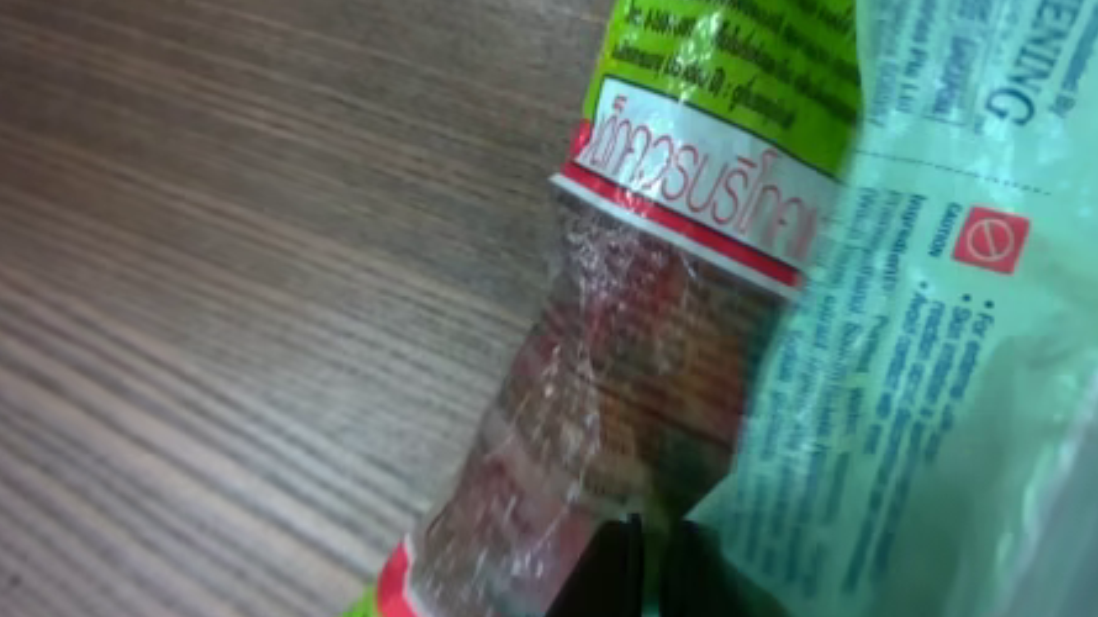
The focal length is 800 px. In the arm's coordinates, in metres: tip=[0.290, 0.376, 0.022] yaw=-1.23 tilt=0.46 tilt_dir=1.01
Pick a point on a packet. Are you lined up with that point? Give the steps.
Packet: pixel (721, 109)
Going straight down, the gripper lands at: (710, 474)
Error right in the image ≈ 0.007 m
Error up in the image ≈ 0.053 m
Image right, in the arm's axes = (cos(yaw), sin(yaw)) = (cos(-1.23), sin(-1.23)) = (0.334, -0.942)
Image up, in the arm's axes = (-sin(yaw), cos(yaw)) = (0.942, 0.334)
Move = error right × image right + error up × image up = 0.007 × (0.334, -0.942) + 0.053 × (0.942, 0.334) = (0.052, 0.011) m
New position = tip + move = (0.290, 0.376) + (0.052, 0.011) = (0.342, 0.387) m
Distance to move = √(0.052² + 0.011²) = 0.053 m
Lined up (within 0.02 m)? 0.053 ≥ 0.02, so no
